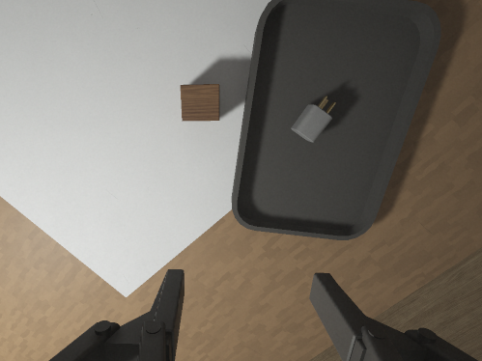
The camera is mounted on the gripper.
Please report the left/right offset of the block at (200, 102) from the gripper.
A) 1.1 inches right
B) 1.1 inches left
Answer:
B) 1.1 inches left
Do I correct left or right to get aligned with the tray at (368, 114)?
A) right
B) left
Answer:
A) right
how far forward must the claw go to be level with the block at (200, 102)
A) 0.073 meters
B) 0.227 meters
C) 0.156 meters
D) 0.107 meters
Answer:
B) 0.227 meters
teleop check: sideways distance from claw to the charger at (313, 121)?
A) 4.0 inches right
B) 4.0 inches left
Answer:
A) 4.0 inches right
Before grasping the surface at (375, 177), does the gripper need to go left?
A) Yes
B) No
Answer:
B) No
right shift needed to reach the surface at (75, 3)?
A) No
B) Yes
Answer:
A) No
